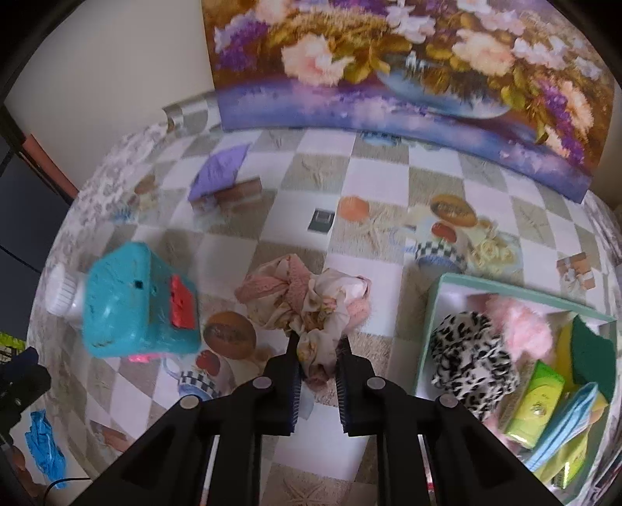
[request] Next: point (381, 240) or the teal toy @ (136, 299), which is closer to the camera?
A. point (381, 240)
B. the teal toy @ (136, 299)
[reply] B.
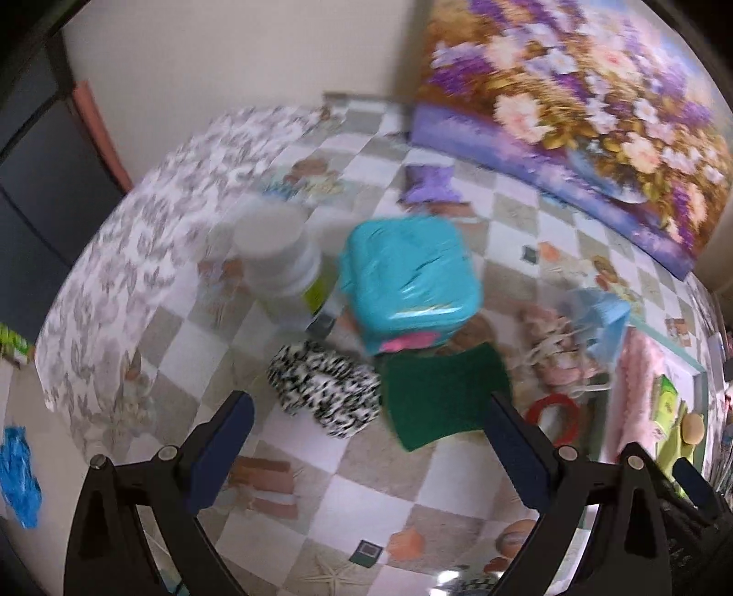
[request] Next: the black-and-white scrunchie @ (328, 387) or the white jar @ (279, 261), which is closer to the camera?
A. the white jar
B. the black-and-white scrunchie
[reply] A.
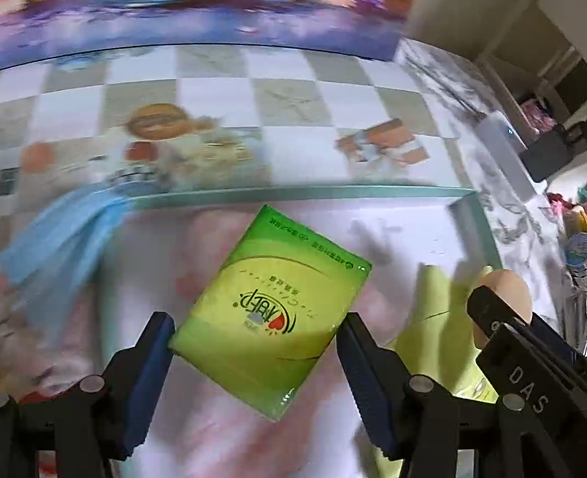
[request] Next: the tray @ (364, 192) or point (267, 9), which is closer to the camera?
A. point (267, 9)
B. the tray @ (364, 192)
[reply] B.
